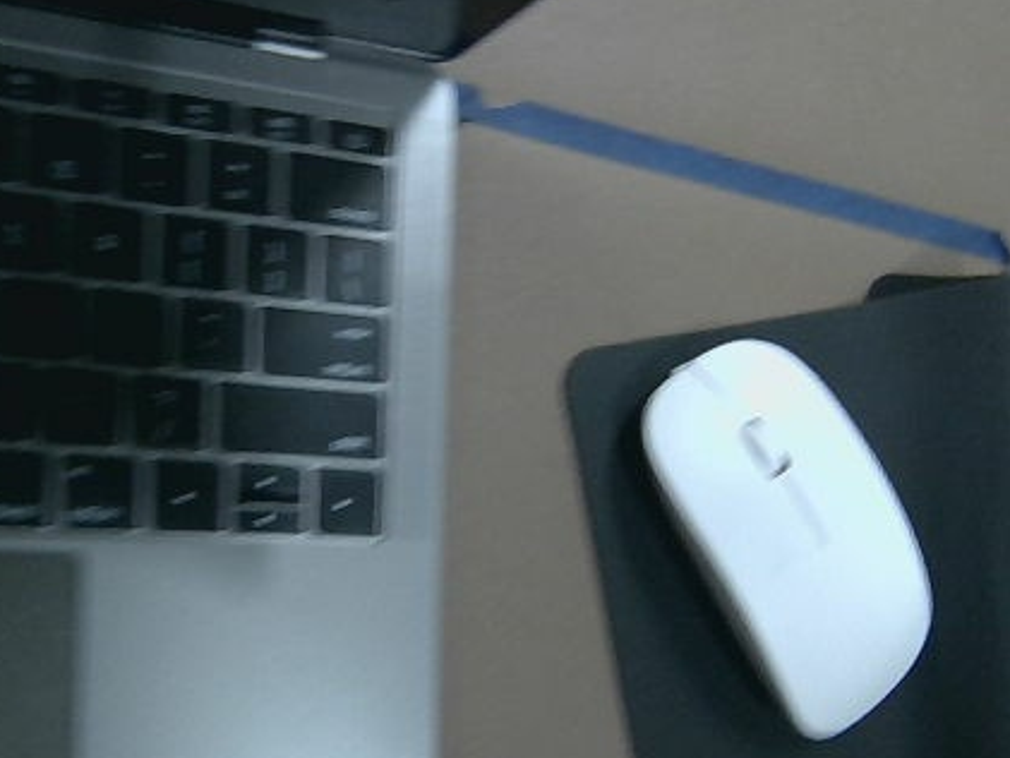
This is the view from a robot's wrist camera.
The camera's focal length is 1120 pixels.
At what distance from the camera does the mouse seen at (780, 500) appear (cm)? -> 29.7 centimeters
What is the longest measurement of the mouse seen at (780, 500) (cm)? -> 10.8 centimeters
